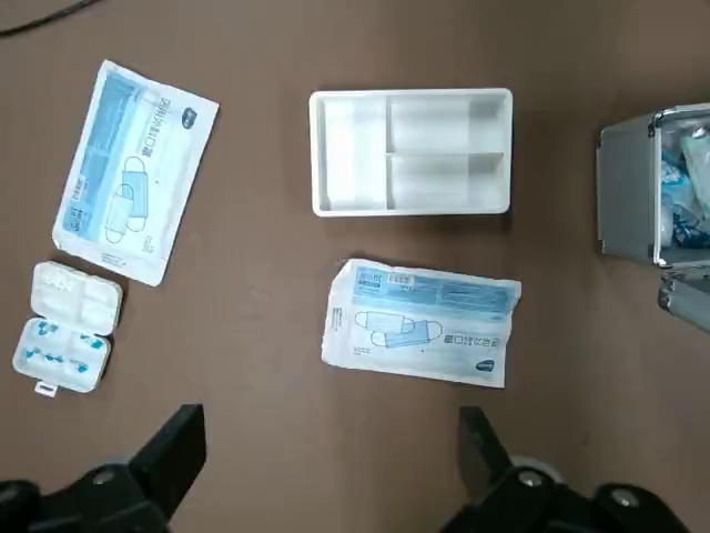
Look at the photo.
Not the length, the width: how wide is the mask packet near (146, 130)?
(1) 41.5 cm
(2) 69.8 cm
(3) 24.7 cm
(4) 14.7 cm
(4)
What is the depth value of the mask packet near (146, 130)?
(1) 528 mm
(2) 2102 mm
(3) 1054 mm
(1)
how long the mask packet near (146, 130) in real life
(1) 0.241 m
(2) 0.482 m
(1)
